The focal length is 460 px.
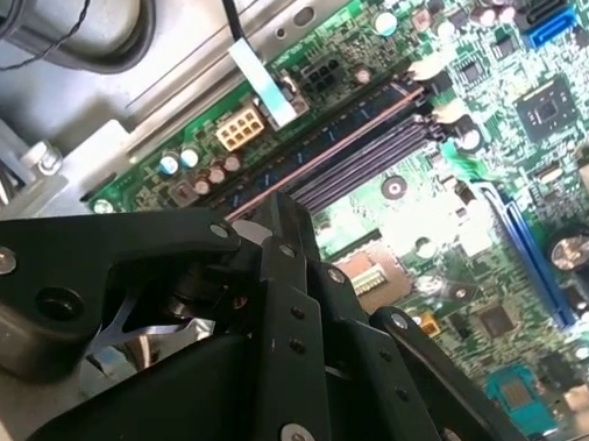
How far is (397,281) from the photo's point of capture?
241mm

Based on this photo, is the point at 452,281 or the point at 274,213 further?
the point at 452,281

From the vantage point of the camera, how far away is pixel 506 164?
0.217 metres

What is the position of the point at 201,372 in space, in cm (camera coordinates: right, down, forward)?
(-1.5, 2.5, 7.5)

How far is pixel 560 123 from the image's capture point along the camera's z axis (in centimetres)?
20.9

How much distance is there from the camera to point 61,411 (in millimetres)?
63

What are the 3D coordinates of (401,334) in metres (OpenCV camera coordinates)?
(0.025, 0.027, 0.111)

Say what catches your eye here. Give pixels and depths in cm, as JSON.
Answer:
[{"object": "ram", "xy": [349, 140], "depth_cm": 17.2}]

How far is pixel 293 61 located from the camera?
19.0 cm

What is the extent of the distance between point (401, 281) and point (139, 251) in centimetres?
17.5

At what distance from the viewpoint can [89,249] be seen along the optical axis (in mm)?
82

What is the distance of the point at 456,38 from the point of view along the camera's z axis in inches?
7.50

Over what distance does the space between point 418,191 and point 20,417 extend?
0.631 ft

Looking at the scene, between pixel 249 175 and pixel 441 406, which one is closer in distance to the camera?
pixel 441 406

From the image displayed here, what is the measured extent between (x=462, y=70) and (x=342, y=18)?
0.055m

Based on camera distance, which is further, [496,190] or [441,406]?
[496,190]

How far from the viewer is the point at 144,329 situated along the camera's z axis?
9.9 centimetres

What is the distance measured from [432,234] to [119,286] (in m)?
0.176
